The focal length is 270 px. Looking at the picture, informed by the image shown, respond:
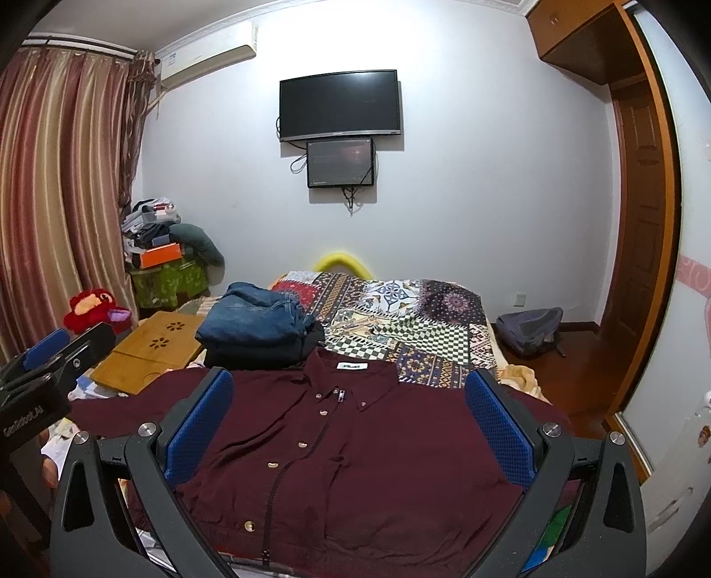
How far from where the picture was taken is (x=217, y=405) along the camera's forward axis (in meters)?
0.091

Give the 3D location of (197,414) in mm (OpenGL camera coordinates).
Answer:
(-50, -40, -75)

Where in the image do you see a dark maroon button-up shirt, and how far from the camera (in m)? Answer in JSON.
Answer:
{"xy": [356, 445], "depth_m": 0.362}

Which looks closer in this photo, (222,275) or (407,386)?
(407,386)

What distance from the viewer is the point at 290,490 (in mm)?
231

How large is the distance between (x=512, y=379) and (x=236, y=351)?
0.578m

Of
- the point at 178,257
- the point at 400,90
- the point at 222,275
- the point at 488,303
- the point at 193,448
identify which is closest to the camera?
the point at 193,448

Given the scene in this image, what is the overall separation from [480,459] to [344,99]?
5.535 ft

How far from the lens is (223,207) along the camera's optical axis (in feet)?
5.547

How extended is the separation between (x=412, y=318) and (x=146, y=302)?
5.560 feet

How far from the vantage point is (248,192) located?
5.365 feet

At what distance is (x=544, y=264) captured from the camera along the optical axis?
4.968 feet

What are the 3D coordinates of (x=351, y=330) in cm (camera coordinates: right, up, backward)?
(1.1, -8.9, -68.8)

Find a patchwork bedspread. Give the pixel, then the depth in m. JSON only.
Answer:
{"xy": [400, 319], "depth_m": 0.789}

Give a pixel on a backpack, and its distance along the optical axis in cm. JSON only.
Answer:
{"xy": [529, 328], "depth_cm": 136.1}

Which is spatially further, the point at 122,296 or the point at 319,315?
the point at 122,296

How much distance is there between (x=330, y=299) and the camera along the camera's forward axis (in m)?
0.910

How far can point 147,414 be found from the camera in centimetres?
39.6

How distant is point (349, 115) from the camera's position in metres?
1.324

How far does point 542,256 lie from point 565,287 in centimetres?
34.8
